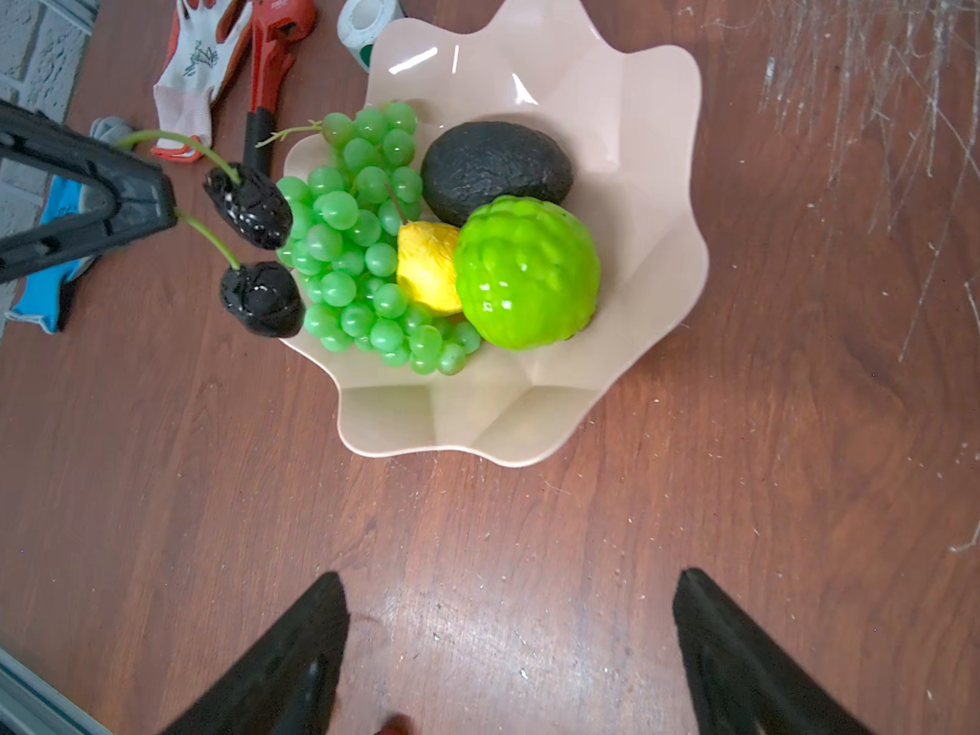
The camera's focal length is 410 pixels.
Suppose the image is a map with north at the top. Is the small yellow fruit located at (425, 274) north of the blackish avocado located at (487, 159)?
Options: no | yes
=> no
Counting pixel rows from the top of the image, which of the small yellow fruit located at (425, 274) or the white tape roll has the higher row index?
Options: the small yellow fruit | the white tape roll
=> the small yellow fruit
